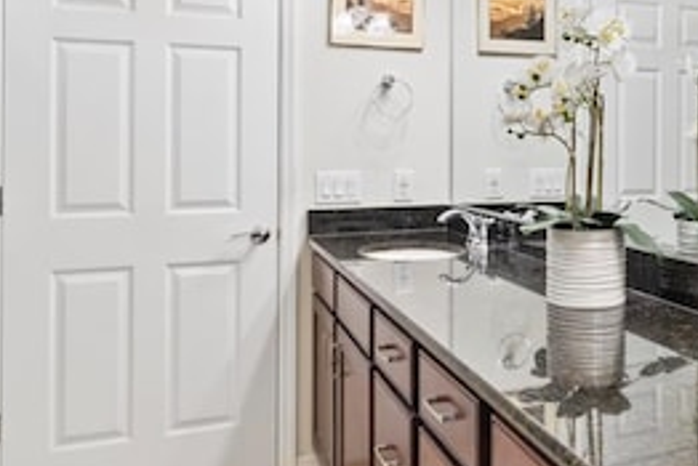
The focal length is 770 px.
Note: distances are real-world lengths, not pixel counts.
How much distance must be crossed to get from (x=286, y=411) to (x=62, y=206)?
1031 millimetres

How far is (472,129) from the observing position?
277cm

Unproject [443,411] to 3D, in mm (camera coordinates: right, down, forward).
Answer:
(174, 310, 1358)

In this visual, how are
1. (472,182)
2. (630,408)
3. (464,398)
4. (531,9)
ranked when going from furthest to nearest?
1. (472,182)
2. (531,9)
3. (464,398)
4. (630,408)

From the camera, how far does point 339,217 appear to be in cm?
293

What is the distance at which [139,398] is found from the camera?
287 cm

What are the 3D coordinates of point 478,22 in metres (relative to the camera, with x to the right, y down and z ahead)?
(0.47, -0.76, 2.69)

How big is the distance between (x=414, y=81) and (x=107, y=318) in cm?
134

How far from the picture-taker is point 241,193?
2871mm

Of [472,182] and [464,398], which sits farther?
[472,182]

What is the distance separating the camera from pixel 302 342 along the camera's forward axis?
9.72 feet

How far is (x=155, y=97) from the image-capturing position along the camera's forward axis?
278cm

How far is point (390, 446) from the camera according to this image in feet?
5.68

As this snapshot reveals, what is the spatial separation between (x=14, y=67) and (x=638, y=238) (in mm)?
2035

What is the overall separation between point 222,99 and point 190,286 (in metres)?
0.66

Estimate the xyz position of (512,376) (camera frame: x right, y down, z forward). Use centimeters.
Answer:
(25, 22, 116)

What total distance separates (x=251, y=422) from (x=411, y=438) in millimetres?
1490

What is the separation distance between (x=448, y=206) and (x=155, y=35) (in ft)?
3.87

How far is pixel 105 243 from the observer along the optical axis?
2803mm

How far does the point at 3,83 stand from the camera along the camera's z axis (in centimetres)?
269

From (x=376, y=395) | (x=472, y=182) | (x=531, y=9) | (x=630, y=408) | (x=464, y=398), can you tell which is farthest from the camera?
(x=472, y=182)

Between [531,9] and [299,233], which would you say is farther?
[299,233]

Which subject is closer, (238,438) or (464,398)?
(464,398)
